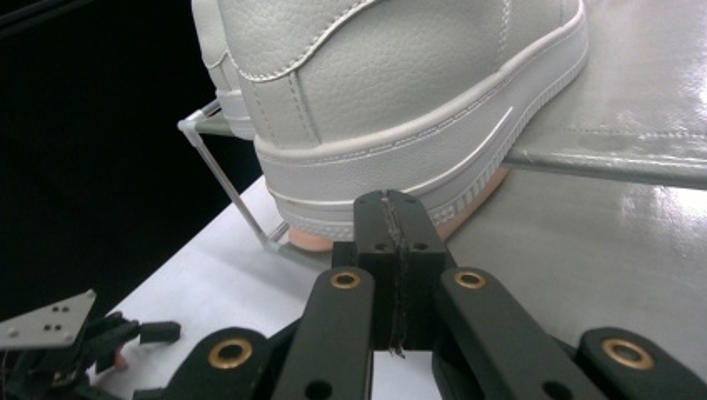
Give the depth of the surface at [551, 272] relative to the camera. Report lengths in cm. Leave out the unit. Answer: 31.0
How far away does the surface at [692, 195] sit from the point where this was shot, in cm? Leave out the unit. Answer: 31.5
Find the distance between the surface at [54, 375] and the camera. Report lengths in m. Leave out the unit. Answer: 0.302
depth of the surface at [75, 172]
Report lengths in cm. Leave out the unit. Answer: 104.6
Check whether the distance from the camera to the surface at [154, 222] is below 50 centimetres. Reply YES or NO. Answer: NO
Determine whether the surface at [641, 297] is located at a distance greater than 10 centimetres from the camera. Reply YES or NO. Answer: YES
